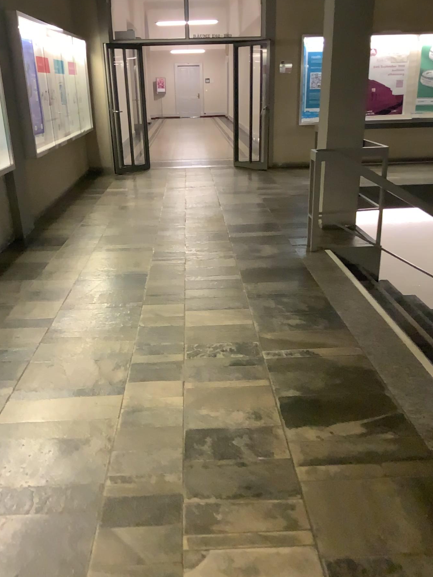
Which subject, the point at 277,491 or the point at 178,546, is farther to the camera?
the point at 277,491

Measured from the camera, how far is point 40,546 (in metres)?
1.75

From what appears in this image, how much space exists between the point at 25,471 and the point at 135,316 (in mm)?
1509

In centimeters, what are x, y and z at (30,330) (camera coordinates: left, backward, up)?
(120, -331, -28)

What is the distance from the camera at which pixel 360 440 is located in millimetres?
2255

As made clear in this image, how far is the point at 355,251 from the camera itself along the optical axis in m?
4.75

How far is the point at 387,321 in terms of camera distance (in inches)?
134

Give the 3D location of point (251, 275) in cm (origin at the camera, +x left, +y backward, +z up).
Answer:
(-28, -420, 11)

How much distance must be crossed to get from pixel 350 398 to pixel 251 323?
3.19 feet

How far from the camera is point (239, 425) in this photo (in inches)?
93.2

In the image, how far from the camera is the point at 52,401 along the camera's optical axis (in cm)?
256

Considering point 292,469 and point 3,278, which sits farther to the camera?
point 3,278

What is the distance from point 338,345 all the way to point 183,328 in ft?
3.18

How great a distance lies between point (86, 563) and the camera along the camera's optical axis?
1686 mm

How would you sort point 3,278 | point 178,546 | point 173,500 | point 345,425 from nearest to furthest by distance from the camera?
point 178,546 → point 173,500 → point 345,425 → point 3,278

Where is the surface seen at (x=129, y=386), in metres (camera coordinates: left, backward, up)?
(0.45, -2.67, -0.51)

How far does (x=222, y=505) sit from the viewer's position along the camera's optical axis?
1.91 metres

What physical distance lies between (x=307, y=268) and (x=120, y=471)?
272 centimetres

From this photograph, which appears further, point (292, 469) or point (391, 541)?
point (292, 469)

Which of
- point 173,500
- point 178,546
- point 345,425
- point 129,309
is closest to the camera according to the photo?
point 178,546

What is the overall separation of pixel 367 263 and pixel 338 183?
785mm

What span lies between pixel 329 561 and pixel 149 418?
3.38 feet

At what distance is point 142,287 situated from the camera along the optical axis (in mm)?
3973
